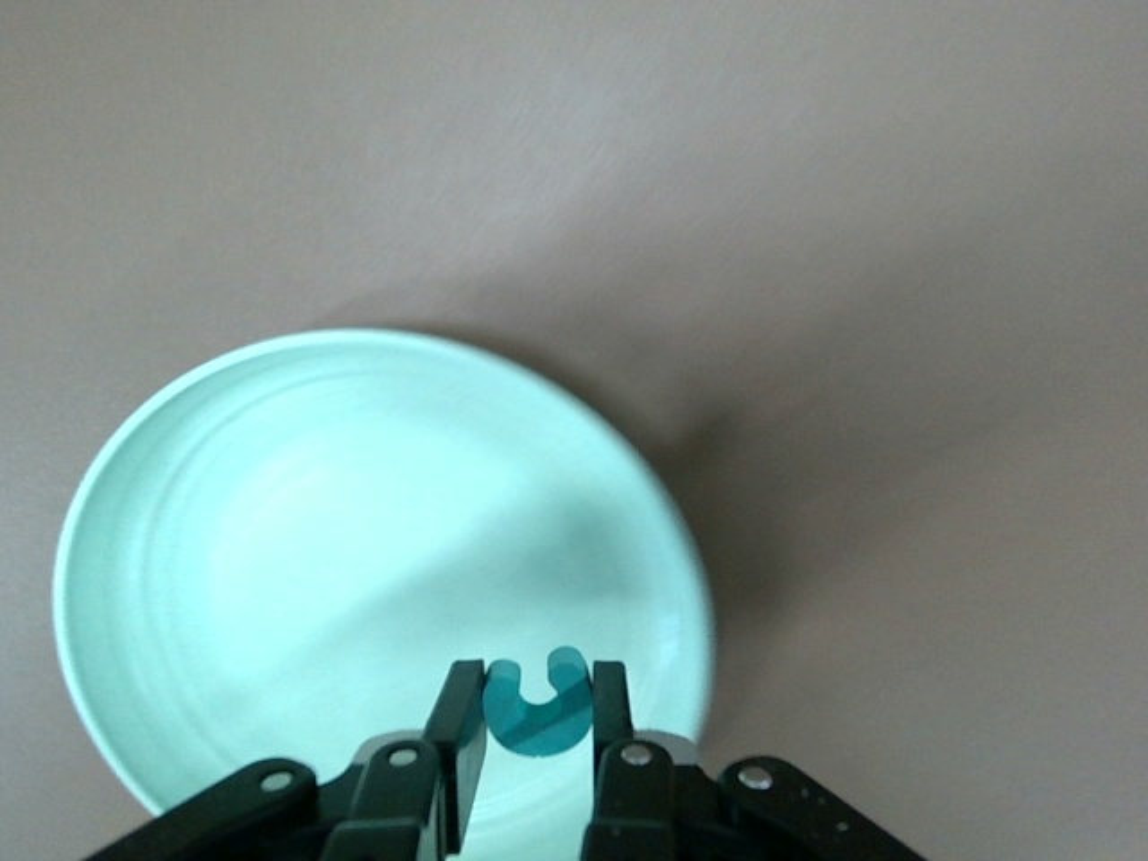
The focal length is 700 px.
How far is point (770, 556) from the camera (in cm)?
22.8
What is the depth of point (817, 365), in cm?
21.2
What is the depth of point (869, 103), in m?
0.193
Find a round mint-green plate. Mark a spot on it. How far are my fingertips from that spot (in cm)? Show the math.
Where the fingertips would meet: pixel (536, 701), depth ≈ 16.4 cm
Round mint-green plate: pixel (336, 515), depth ≈ 22.4 cm
Forward = object depth - fingertip depth = 22.4 - 16.4 = 6.0 cm
Right of the fingertips ≈ -6.8 cm
Down from the fingertips ≈ -3.7 cm
Total distance = √(forward² + right² + down²) = √(6.0² + (-6.8)² + (-3.7)²) = 9.8 cm
